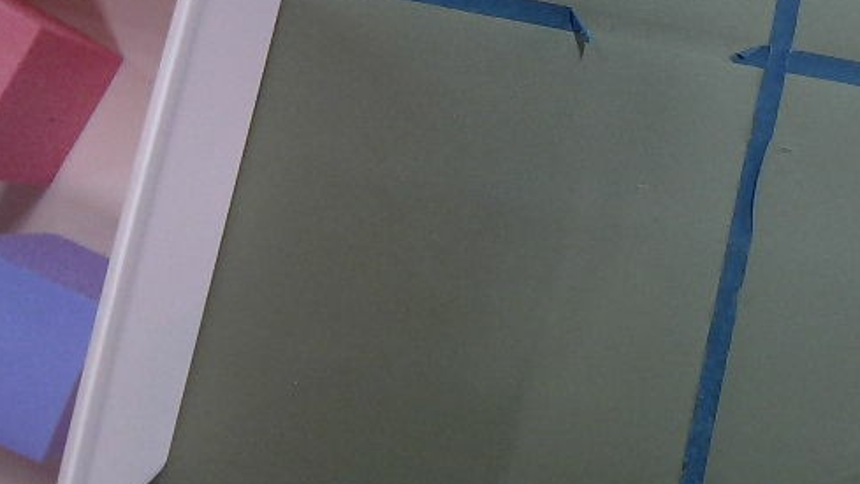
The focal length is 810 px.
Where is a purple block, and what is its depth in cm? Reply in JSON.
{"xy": [29, 287], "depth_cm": 28.8}
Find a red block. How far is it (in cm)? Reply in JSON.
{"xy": [37, 76], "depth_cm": 29.9}
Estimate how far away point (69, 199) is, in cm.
34.8
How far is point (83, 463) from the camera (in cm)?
25.5
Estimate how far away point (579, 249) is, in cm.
34.9
